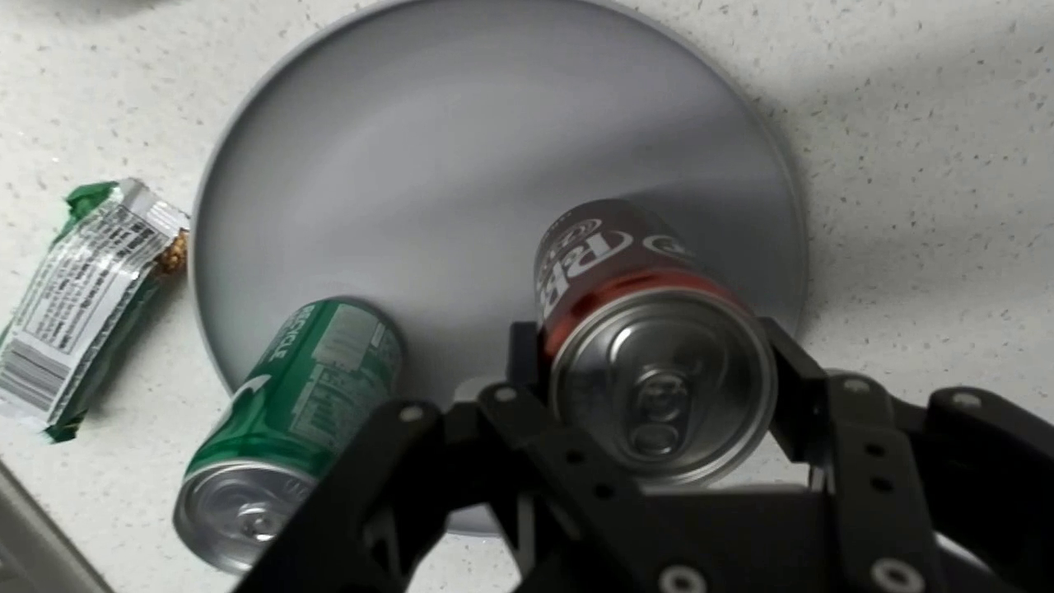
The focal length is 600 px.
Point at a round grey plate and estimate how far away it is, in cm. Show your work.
Position in the image: (461, 124)
Edge pixels: (197, 200), (799, 200)
Size in the image = 799 - 197 = 602 px
Actual size ≈ 24.5 cm
Distance = focal length × actual size / size in the image = 600 × 24.5 / 602 = 24.4 cm
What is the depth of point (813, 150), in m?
0.254
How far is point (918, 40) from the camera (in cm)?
23.7
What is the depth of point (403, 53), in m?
0.225
